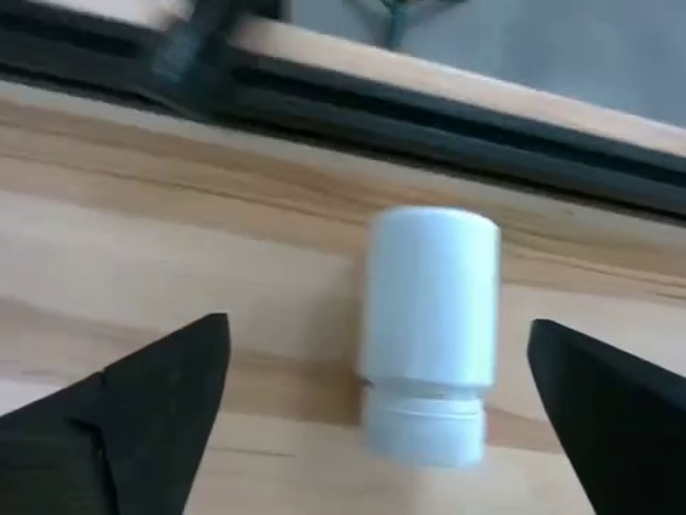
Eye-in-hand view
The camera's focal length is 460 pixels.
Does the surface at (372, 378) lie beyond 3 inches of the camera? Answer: Yes
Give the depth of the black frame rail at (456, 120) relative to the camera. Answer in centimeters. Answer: Close to 16.7 centimeters.
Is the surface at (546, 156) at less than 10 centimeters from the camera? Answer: No
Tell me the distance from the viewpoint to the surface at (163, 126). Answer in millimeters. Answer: 165 millimeters from the camera.
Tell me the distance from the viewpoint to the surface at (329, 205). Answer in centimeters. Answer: Roughly 17.2 centimeters.
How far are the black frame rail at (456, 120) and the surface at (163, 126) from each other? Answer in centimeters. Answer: Estimated: 10.5 centimeters.
